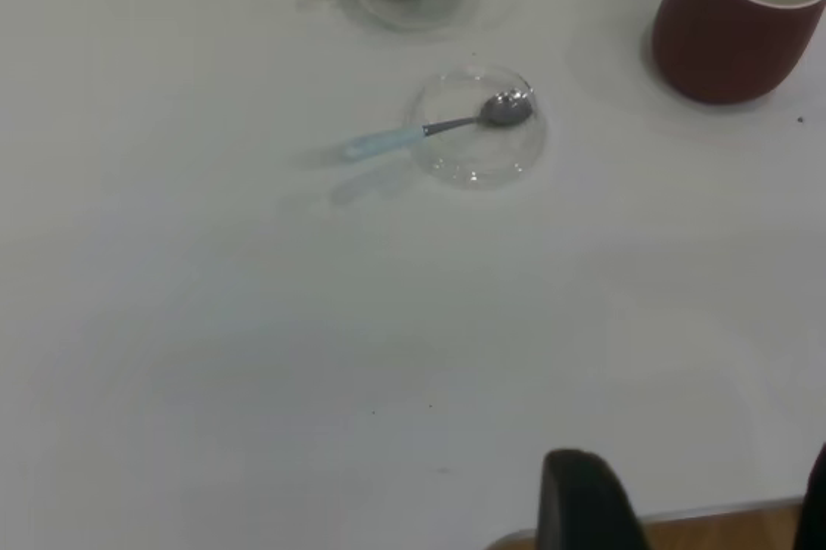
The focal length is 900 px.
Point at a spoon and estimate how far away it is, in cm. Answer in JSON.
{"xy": [506, 111], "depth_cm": 57.3}
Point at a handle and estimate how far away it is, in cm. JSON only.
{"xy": [372, 145], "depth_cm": 55.9}
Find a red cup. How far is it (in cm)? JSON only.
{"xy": [742, 5], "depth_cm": 51.0}
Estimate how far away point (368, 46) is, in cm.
59.6
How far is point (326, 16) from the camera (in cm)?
60.5
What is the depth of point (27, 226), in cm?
52.1
